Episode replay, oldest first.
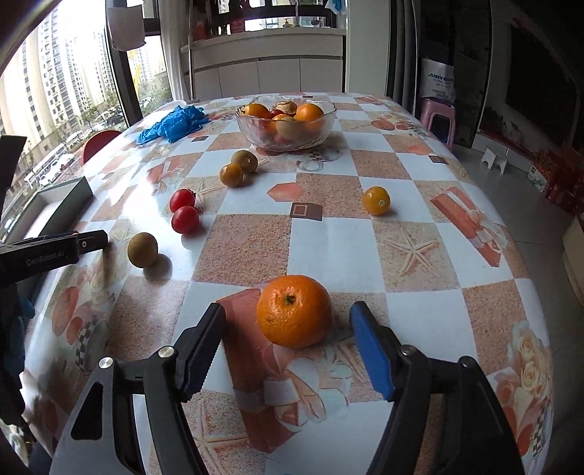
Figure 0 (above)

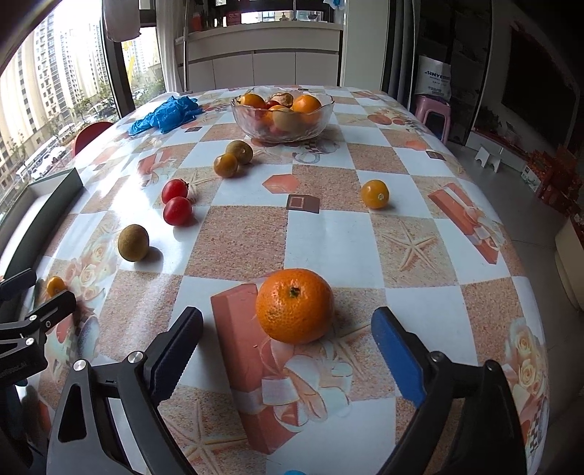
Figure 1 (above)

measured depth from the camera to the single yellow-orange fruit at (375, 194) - 15.9 cm
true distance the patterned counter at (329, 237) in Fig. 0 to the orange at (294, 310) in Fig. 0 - 7.9 cm
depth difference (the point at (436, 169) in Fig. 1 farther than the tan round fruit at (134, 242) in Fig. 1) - 8.3 cm
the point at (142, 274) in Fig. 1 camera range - 13.4 cm
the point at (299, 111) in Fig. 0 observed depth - 22.3 cm
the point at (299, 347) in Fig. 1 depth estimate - 10.8 cm
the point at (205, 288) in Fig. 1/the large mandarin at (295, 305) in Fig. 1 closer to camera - the large mandarin at (295, 305) in Fig. 1
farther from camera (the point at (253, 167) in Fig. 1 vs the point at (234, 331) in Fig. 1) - the point at (253, 167) in Fig. 1
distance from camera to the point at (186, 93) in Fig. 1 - 110.3 cm
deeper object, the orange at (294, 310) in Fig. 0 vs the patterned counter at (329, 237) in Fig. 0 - the patterned counter
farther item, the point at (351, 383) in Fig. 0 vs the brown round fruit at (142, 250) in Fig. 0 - the brown round fruit at (142, 250) in Fig. 0
